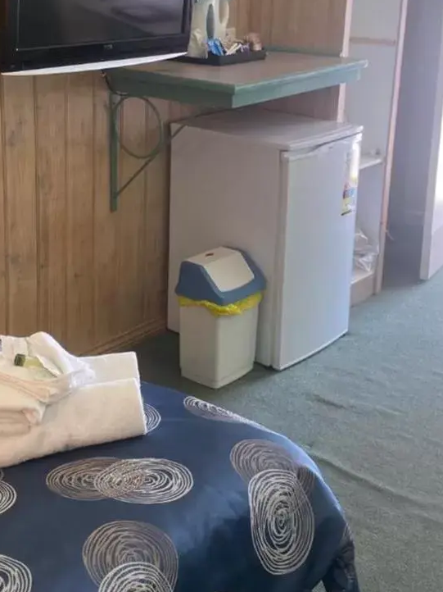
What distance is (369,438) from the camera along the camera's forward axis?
9.04ft

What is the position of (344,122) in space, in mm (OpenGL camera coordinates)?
(423, 595, -3186)

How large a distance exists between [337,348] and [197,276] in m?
0.69

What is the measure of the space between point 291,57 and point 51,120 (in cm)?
92

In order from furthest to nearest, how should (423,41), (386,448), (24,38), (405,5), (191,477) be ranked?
(423,41), (405,5), (386,448), (24,38), (191,477)

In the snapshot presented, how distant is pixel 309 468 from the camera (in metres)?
1.74

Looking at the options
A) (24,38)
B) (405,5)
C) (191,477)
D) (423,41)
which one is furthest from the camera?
(423,41)

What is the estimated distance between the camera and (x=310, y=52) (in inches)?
127

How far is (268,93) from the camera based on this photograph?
263cm

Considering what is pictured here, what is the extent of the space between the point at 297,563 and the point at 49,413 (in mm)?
501

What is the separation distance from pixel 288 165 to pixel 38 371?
4.38 feet

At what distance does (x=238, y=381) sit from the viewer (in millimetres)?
3029

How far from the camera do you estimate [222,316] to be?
9.39ft

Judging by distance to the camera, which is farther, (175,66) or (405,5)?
(405,5)

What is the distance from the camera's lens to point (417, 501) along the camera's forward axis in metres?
2.49

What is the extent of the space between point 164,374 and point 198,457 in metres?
1.39

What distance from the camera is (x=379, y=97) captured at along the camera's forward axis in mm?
3629

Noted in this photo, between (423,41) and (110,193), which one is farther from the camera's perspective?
(423,41)

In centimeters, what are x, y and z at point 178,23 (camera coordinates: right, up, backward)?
(-12, 79, -265)

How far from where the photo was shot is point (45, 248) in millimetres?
2764

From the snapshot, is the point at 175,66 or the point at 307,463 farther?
the point at 175,66

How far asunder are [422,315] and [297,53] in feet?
3.62

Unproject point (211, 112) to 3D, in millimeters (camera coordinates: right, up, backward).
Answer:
(-34, 639, -3224)
